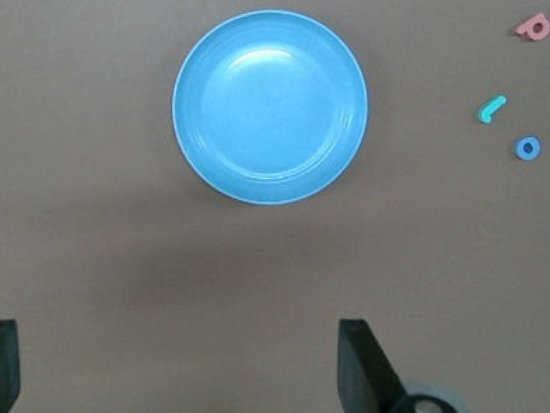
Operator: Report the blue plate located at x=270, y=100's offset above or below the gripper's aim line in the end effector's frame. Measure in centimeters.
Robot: 5.4cm up in the tool frame.
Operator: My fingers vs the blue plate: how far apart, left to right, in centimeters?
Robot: 6.8cm right, more or less.
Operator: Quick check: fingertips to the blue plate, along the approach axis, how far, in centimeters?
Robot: About 40.8cm.
